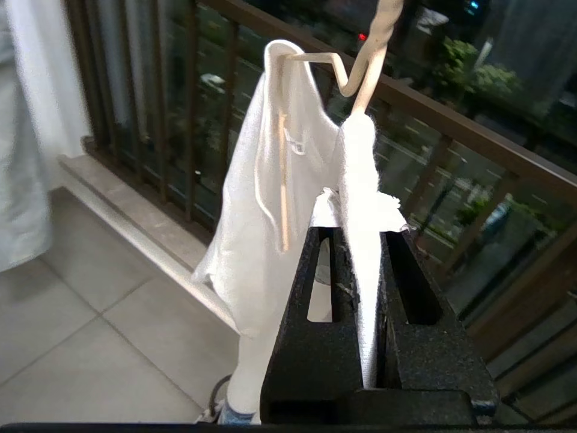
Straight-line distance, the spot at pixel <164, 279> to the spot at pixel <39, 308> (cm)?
around 41.7 cm
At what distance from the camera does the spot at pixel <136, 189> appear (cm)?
around 147.7 cm
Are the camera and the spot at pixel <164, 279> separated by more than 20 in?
yes
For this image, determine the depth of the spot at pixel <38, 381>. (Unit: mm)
around 1262 mm
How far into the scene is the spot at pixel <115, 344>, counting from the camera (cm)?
around 135.9 cm
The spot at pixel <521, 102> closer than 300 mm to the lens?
no
